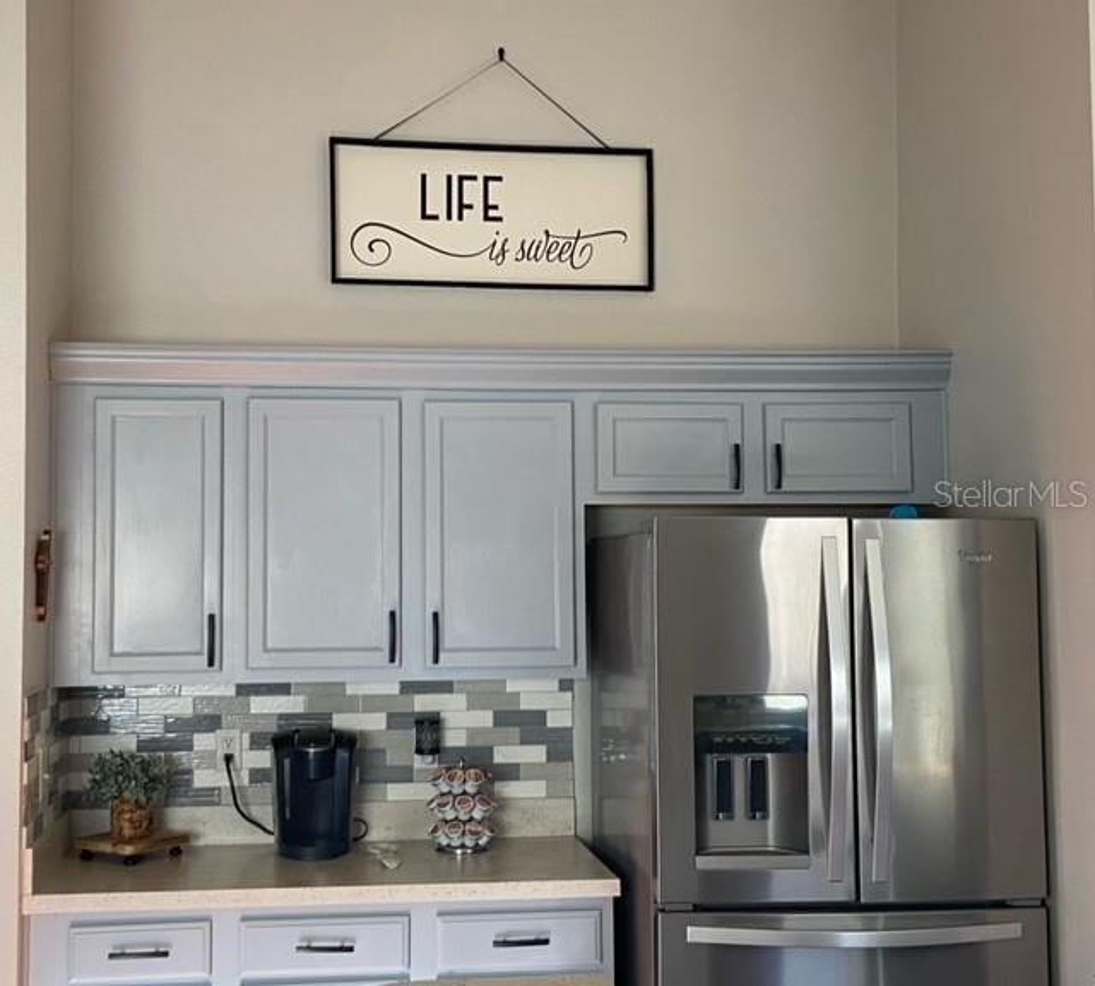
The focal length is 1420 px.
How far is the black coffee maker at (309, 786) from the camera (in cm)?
354.3
